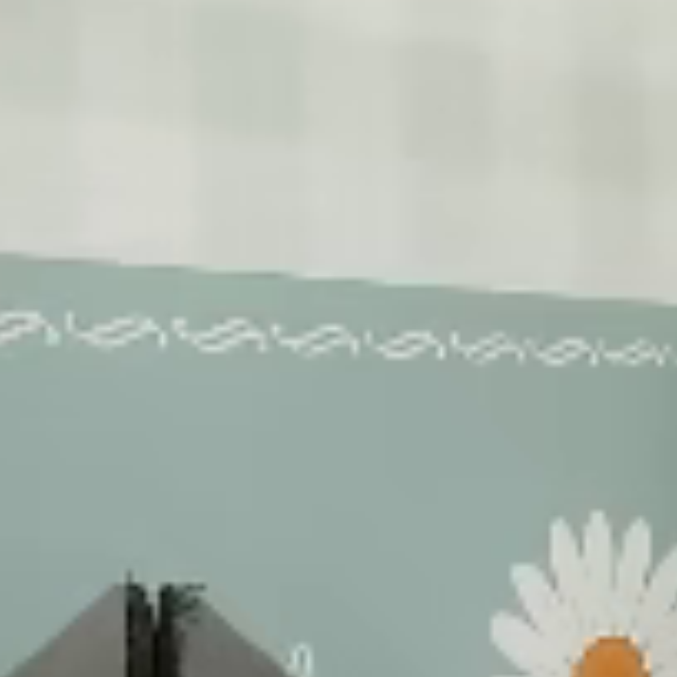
Q: Check whether the point at (587, 408) lies at a greater depth than the point at (341, 587).
A: Yep
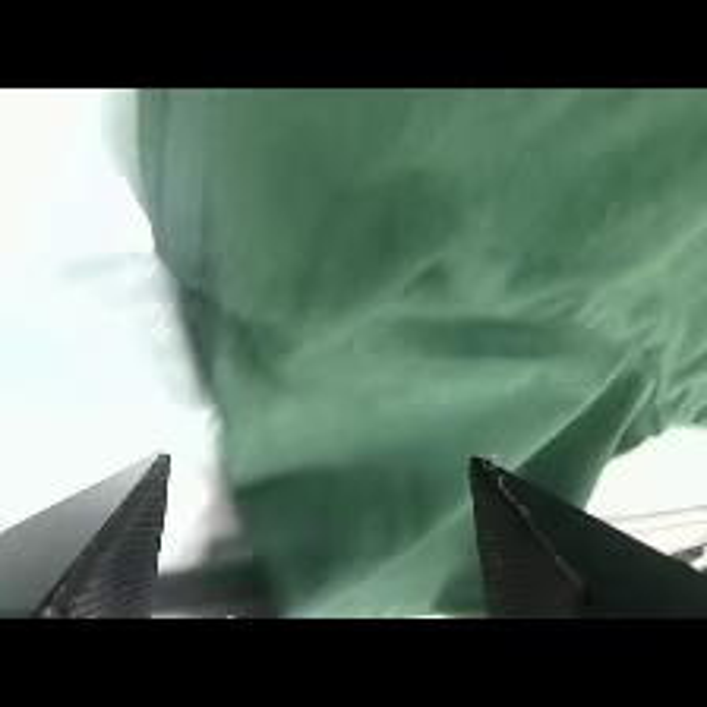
Q: Check whether the point at (437, 449) lies at a greater depth than the point at (149, 326).
A: Yep
